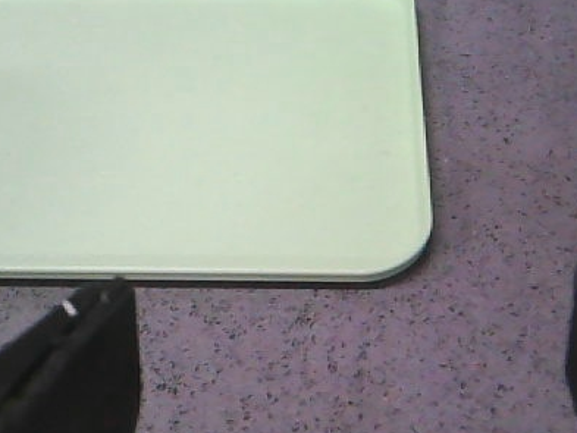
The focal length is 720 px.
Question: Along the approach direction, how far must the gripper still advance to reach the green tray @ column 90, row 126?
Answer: 28.3 centimeters

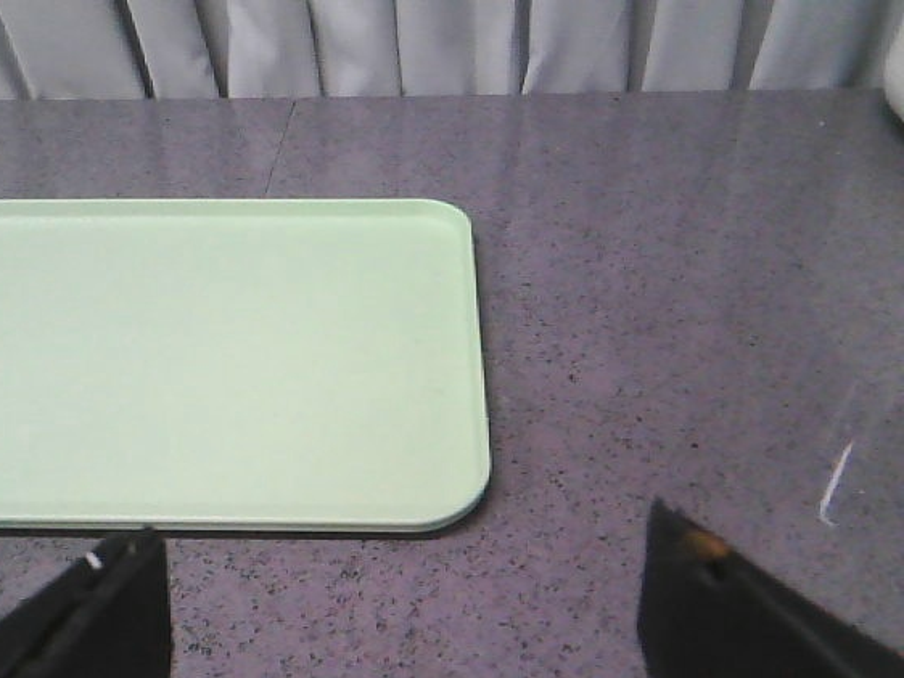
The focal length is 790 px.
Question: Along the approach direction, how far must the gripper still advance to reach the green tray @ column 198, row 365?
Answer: 28.0 centimeters

